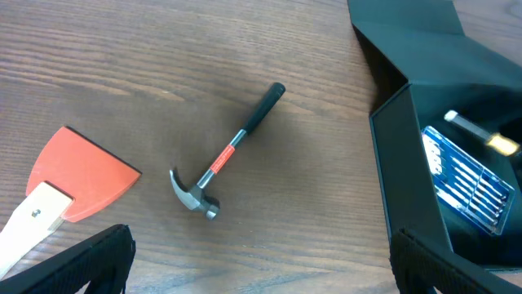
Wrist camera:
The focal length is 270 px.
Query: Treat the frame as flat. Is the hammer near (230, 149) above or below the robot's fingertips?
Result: In the frame, the hammer near (230, 149) is above the robot's fingertips.
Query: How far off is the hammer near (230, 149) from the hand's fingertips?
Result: The gap between the jaw tips and the hammer near (230, 149) is about 20.0 centimetres.
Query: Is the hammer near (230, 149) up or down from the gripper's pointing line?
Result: In the end effector's frame, the vertical direction toward the hammer near (230, 149) is down.
